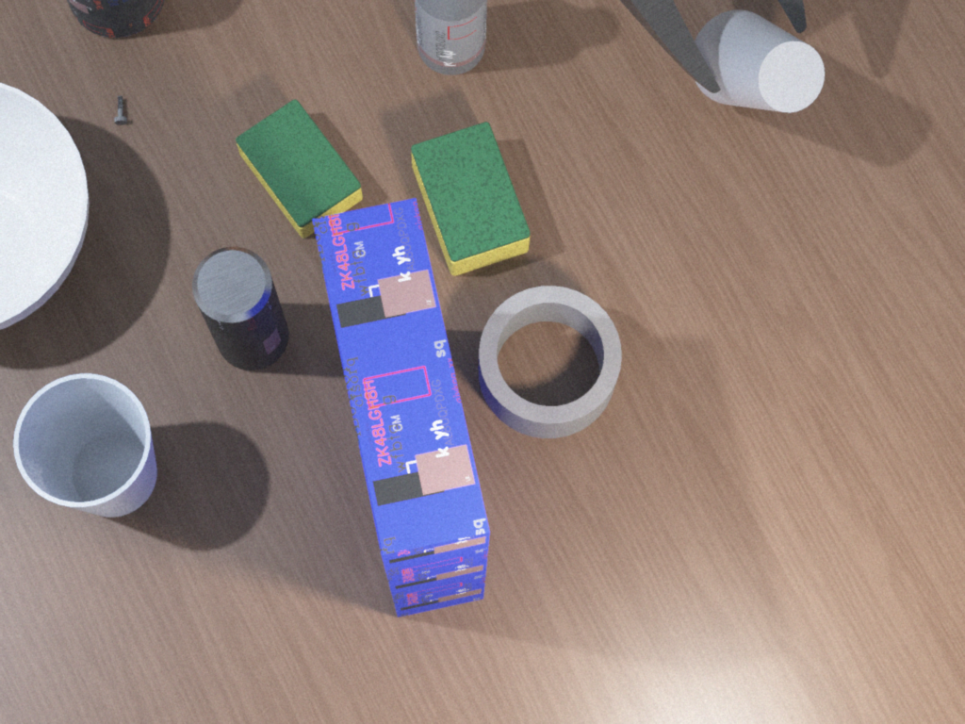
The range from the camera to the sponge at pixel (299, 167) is 136 cm.
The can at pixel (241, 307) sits 123 cm from the camera.
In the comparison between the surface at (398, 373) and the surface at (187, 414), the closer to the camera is the surface at (398, 373).
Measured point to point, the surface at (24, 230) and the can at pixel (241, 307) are 24 cm apart.
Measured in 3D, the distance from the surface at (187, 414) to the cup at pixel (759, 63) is 48 cm.
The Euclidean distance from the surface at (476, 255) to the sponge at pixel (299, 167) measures 15 cm.
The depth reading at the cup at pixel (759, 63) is 127 cm.
